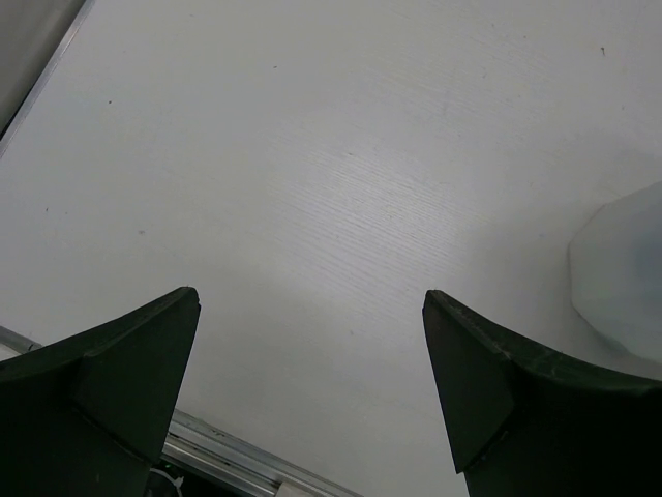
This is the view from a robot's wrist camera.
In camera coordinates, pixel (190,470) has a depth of 14.4 inches.
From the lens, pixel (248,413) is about 14.8 inches away.
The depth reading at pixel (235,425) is 14.7 inches.
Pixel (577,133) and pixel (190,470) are 20.1 inches apart.
